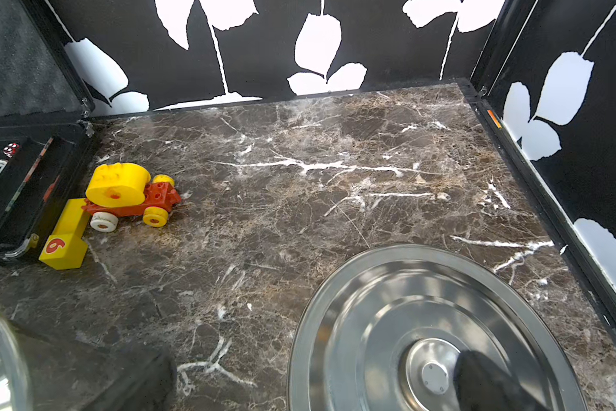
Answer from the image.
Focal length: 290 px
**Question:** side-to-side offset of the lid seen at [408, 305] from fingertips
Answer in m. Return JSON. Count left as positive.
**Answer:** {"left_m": -0.097}

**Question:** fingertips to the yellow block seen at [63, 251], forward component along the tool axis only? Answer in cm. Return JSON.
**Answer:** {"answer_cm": 20.1}

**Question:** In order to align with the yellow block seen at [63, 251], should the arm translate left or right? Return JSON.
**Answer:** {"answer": "left"}

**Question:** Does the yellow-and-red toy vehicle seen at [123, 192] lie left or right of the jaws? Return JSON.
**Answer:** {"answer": "left"}

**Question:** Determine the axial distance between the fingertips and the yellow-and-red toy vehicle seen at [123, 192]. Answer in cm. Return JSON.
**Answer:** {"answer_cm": 24.0}

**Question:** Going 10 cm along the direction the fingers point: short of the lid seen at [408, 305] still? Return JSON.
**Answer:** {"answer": true}

